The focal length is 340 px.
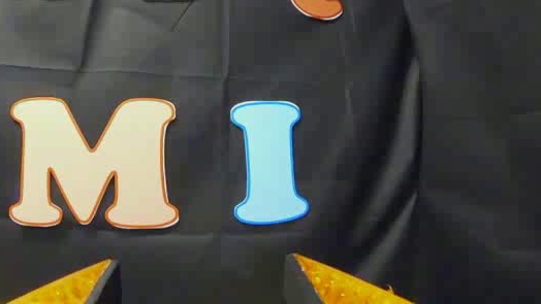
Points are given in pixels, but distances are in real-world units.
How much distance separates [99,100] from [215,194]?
1.078ft

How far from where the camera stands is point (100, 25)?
618 mm

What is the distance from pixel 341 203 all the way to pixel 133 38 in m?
0.649

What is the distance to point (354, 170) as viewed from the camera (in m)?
0.800

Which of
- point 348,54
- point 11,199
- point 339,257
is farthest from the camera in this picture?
point 348,54

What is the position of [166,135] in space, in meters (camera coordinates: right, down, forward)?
(-0.212, -0.037, 0.653)

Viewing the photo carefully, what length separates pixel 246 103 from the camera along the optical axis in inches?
28.69

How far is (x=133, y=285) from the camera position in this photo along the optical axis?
586 mm

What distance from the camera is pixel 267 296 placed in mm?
685

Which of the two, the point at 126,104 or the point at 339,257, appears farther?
the point at 339,257

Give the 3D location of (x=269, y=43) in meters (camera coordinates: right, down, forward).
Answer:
(0.006, -0.303, 0.783)

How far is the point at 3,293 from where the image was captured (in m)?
0.502

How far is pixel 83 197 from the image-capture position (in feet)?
1.857

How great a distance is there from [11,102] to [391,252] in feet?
3.286

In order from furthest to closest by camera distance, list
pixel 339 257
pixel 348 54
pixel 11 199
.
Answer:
pixel 348 54, pixel 339 257, pixel 11 199

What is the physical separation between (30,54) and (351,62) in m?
0.807

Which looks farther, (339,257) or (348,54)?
(348,54)

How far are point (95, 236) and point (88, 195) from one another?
96 mm

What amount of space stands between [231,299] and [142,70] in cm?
60.3

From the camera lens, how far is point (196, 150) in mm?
671

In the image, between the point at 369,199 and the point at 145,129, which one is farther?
the point at 369,199

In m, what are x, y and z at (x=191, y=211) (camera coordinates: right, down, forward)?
(-0.154, 0.140, 0.644)

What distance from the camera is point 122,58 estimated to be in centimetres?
63.6
